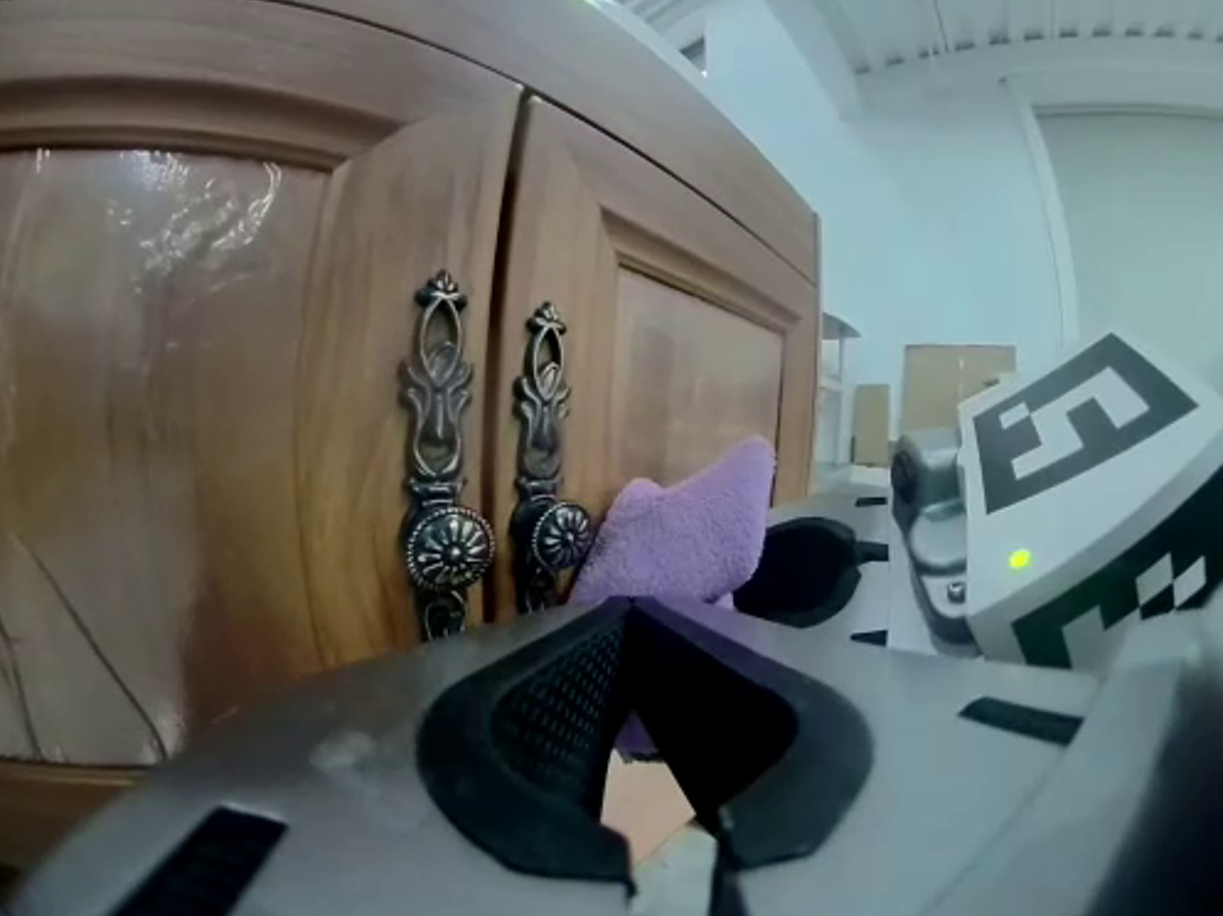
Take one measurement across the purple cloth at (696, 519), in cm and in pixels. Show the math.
True size ≈ 5.6 cm
Edges: (605, 518), (765, 521)
Apparent size = sqrt((765 - 605)^2 + (521 - 518)^2) = 160 px
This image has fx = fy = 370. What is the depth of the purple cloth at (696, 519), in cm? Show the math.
Distance = focal length * true size / apparent size = 370 * 5.6 / 160 = 12.9 cm
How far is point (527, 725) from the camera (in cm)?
6.1
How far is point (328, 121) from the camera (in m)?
0.07
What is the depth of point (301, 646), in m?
0.08
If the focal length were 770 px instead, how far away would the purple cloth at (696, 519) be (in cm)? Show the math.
Distance = focal length * true size / apparent size = 770 * 5.6 / 160 = 26.9 cm
